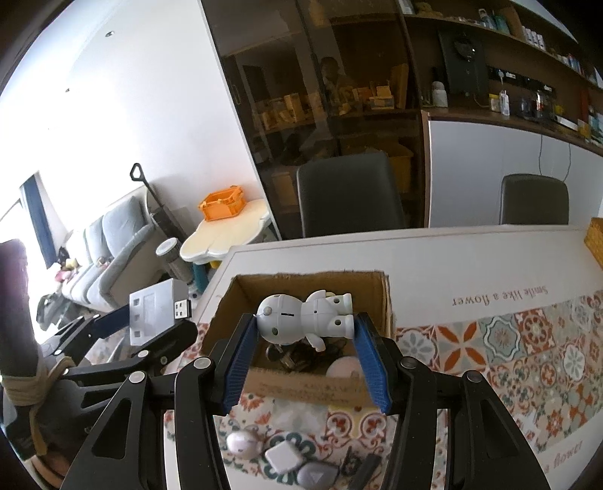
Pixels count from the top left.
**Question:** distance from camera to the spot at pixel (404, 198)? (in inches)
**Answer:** 46.0 in

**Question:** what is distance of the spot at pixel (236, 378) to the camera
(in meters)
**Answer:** 0.080 m

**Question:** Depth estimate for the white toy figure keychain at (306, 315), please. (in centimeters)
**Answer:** 11.1 cm

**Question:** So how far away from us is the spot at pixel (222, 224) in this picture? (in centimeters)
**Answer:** 146.9 cm

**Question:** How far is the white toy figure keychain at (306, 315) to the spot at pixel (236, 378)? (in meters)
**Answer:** 0.046 m

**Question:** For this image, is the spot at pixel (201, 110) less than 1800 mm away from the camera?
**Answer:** Yes

